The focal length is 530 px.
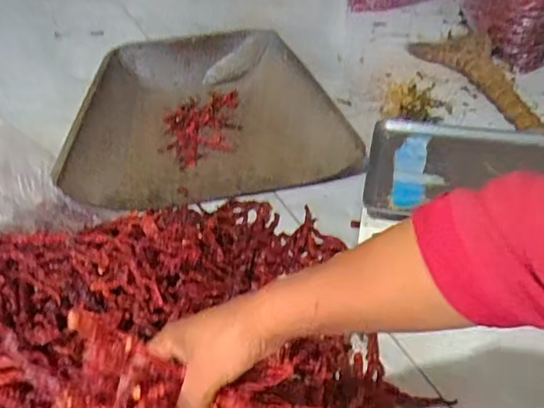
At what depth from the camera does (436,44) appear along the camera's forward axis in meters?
1.43

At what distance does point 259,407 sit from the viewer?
0.41 metres

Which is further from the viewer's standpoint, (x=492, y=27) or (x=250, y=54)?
(x=492, y=27)

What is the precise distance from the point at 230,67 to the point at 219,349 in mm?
850

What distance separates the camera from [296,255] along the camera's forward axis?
84.2 centimetres

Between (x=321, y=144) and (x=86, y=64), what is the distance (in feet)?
2.35

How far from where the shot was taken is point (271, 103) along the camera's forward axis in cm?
108.0

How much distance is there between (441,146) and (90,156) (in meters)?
0.61

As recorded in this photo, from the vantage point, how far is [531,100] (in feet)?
4.02

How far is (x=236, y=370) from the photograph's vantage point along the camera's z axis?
1.295ft

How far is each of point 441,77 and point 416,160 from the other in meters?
0.49

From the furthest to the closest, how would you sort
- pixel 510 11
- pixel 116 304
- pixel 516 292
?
1. pixel 510 11
2. pixel 116 304
3. pixel 516 292

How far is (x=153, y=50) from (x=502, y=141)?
27.62 inches

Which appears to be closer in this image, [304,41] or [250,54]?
[250,54]

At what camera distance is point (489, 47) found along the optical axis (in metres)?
1.32

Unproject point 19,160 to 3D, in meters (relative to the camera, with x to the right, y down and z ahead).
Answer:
(-0.423, -0.073, 0.883)

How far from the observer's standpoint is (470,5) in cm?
150.6

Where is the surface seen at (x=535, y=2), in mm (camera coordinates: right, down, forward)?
(648, -495, 1296)

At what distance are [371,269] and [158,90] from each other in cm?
91.8

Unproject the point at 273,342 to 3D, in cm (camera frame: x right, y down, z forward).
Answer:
(0.1, 10.4, 39.8)

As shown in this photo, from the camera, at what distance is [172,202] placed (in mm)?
960

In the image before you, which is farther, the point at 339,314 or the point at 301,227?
the point at 301,227

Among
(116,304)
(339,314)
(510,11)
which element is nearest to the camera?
(339,314)
